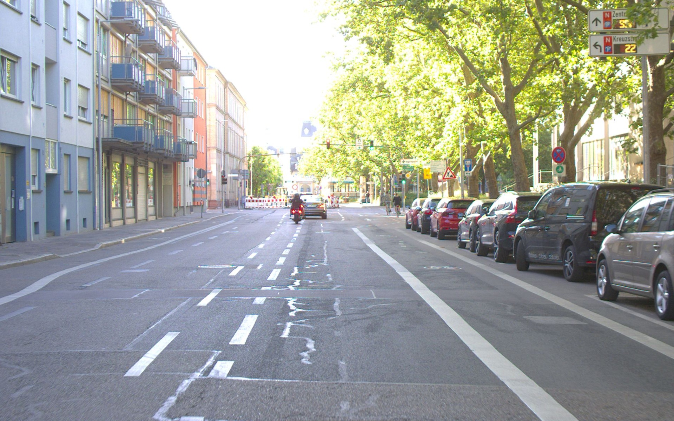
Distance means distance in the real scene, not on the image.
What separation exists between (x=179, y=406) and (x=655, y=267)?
9077mm

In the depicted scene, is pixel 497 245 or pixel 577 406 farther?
pixel 497 245

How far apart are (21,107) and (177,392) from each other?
28.9m

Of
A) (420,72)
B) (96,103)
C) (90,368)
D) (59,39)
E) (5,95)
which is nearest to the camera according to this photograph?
(90,368)

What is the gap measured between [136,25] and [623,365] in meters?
47.3

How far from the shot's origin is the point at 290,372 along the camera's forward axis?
32.6 feet

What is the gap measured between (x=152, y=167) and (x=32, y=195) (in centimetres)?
2568

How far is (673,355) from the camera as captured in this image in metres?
11.4

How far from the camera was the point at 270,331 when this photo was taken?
12938 millimetres

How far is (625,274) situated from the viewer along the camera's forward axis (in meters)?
17.2

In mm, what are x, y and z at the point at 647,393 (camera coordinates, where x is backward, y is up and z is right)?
(-9240, -1430, 2405)

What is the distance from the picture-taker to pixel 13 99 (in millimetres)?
35387

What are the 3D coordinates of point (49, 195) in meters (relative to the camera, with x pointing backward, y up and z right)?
(-39.74, 0.35, -9.43)

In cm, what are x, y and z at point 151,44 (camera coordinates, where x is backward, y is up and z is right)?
(-6325, 844, -963)

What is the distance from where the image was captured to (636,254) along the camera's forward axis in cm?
1661

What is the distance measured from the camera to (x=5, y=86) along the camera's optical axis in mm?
34333

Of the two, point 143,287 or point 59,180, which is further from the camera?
point 59,180

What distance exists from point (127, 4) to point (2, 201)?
21436 millimetres

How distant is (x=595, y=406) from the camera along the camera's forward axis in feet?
28.0

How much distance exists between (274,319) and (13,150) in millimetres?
22473

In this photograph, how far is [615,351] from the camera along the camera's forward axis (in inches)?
460

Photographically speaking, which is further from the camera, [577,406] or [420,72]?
[420,72]

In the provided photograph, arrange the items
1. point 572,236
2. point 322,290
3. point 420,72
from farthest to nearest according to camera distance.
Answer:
point 420,72 > point 572,236 > point 322,290
